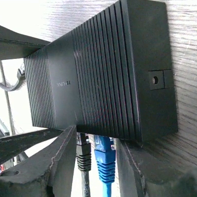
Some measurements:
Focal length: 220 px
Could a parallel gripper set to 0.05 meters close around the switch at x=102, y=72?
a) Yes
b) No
b
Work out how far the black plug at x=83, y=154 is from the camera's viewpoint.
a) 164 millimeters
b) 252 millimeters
a
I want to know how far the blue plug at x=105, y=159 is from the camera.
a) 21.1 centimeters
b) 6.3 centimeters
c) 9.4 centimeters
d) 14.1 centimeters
d
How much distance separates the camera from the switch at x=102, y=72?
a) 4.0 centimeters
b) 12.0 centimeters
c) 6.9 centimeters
b
